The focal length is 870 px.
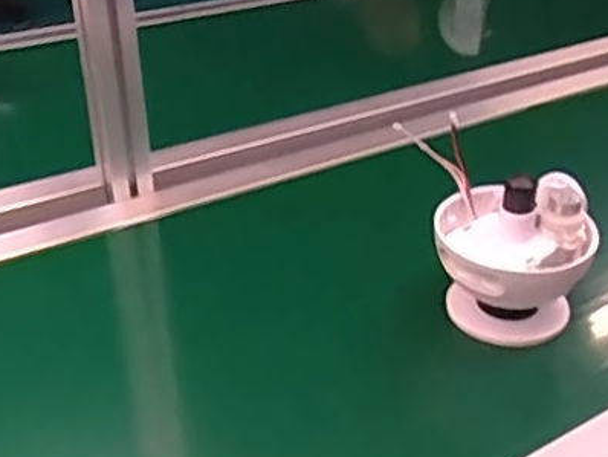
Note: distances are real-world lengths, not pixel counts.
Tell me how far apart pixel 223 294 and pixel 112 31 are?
0.36 m

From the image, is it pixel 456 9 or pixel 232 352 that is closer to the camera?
pixel 232 352

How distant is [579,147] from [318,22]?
726 mm

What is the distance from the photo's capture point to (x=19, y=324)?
107.0 centimetres

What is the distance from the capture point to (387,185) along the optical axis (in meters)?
0.89

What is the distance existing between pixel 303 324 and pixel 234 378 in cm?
11.4

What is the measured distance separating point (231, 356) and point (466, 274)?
457 mm

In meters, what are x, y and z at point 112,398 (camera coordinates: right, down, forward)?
(-0.234, 0.207, 1.086)

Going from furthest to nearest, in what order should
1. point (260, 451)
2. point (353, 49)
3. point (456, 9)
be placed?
point (353, 49), point (456, 9), point (260, 451)

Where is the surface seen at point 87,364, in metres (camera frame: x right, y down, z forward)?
(-0.262, 0.165, 1.083)

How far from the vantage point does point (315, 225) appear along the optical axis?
0.94 meters

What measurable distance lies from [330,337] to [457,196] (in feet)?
1.08

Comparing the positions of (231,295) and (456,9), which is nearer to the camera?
(231,295)

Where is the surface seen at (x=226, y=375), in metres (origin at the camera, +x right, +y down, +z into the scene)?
(-0.089, 0.170, 1.019)

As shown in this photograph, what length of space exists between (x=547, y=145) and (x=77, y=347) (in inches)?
31.14

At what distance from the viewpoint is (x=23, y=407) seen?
1085 mm

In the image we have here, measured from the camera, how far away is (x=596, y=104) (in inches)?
52.07

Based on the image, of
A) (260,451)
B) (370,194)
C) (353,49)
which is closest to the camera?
(370,194)

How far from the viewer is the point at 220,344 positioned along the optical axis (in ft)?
3.34

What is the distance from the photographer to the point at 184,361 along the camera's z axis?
1.04 meters

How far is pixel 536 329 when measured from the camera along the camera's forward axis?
654 mm

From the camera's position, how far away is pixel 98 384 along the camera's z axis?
1086mm
